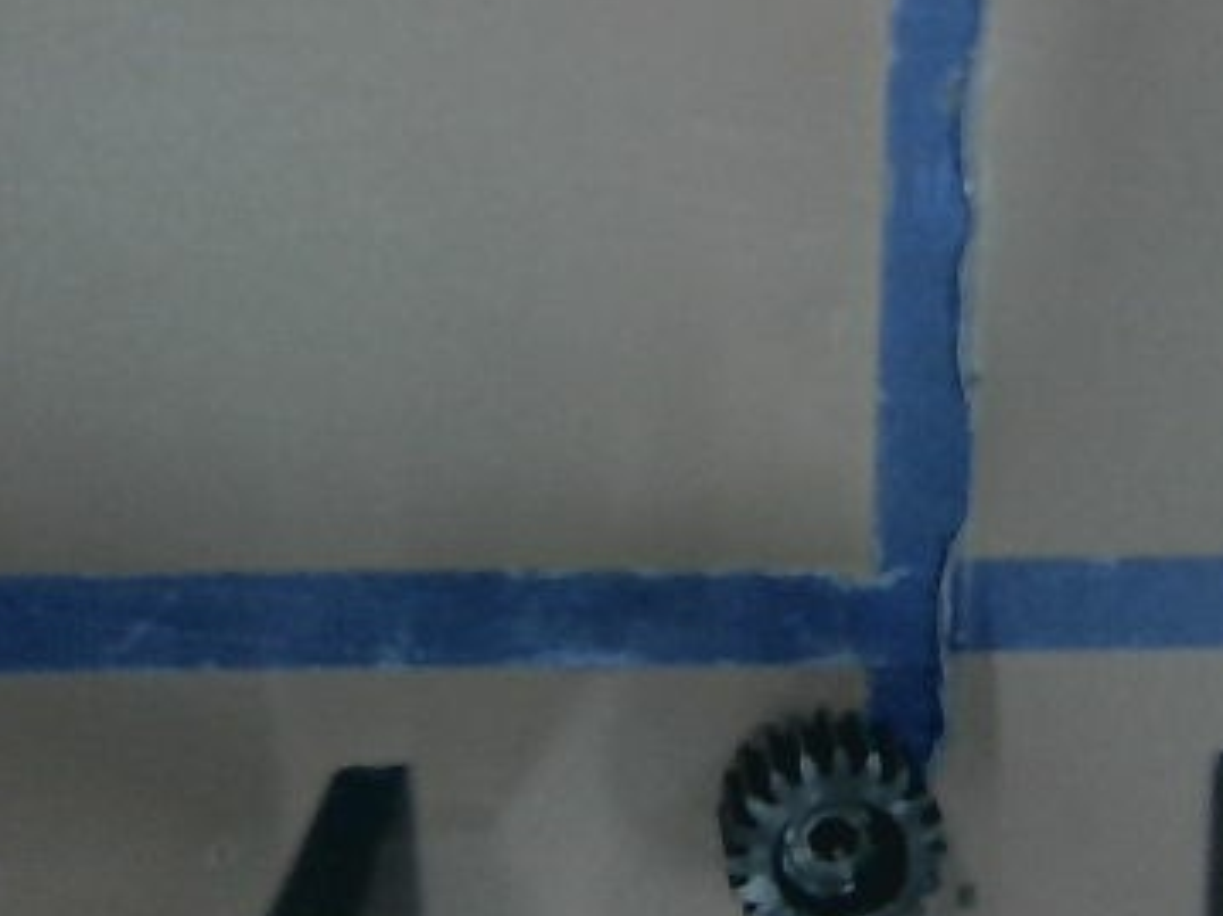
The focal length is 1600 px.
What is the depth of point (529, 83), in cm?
14.6
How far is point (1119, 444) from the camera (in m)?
0.159
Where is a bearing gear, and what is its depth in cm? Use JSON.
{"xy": [829, 815], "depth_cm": 16.2}
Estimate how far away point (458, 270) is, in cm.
15.0
